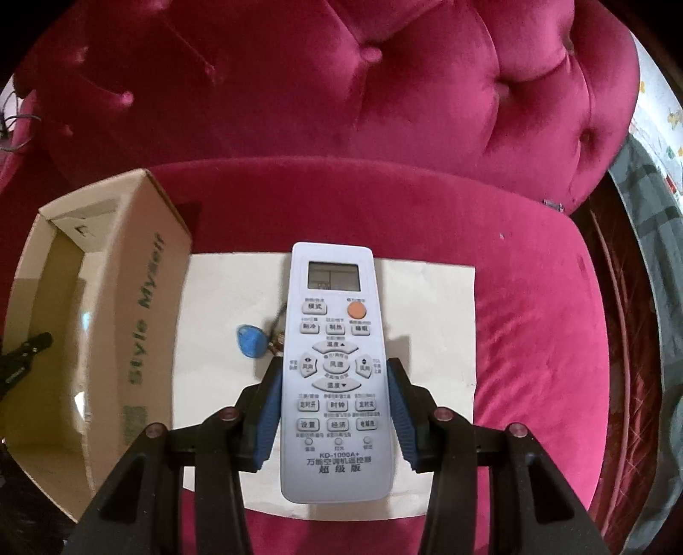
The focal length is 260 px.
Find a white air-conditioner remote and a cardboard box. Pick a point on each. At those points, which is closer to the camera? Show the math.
White air-conditioner remote: pixel (335, 432), depth ≈ 9.7 cm
Cardboard box: pixel (119, 386), depth ≈ 13.5 cm
Comparison: 9.7 < 13.5
Closer: white air-conditioner remote
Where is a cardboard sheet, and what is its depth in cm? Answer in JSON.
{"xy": [427, 301], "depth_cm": 23.6}
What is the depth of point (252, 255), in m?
0.252
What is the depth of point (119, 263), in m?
0.142
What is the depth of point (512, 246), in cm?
27.2
